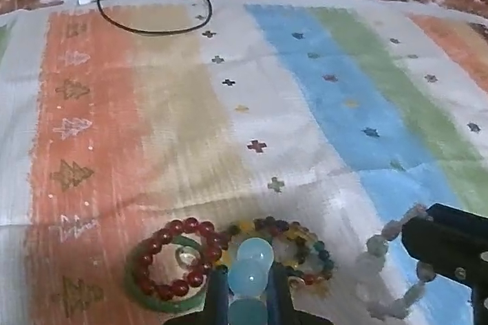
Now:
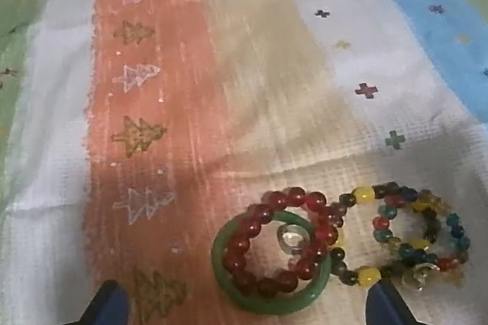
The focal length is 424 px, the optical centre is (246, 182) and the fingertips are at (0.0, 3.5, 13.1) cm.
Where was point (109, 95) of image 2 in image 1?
[49, 142]
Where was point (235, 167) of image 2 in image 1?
[146, 202]
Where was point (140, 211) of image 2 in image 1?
[70, 232]
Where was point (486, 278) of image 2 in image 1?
[348, 293]
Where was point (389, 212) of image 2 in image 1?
[266, 239]
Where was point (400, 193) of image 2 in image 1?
[276, 225]
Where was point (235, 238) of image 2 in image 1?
[142, 254]
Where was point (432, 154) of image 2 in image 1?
[306, 196]
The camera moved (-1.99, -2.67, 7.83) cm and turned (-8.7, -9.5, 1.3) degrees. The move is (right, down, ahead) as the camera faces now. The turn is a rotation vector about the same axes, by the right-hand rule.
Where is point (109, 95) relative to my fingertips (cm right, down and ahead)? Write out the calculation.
In image 1: (49, 142)
Lens distortion: too large to triangulate
Depth ≈ 33.5 cm
Right of the camera ≈ -11.4 cm
Down from the camera ≈ -7.2 cm
From the fingertips = (right, down, depth) − fingertips = (-11.4, -7.2, 33.5) − (0.0, 3.5, 13.1) = (-11.4, -10.7, 20.4) cm
If I closed now, would that point be between the fingertips? no
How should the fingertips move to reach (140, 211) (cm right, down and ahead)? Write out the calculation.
In image 1: (70, 232)
Lens distortion: too large to triangulate
Depth ≈ 27.5 cm
Right of the camera = (x − centre x) × depth / focal length = (140 − 246) × 27.5 / 424 = -6.9 cm
Down from the camera = (y − centre y) × depth / focal length = (211 − 182) × 27.5 / 424 = 1.9 cm
From the fingertips = (right, down, depth) − fingertips = (-6.9, 1.9, 27.5) − (0.0, 3.5, 13.1) = (-6.9, -1.6, 14.4) cm
If I closed now, would that point be between the fingertips? no
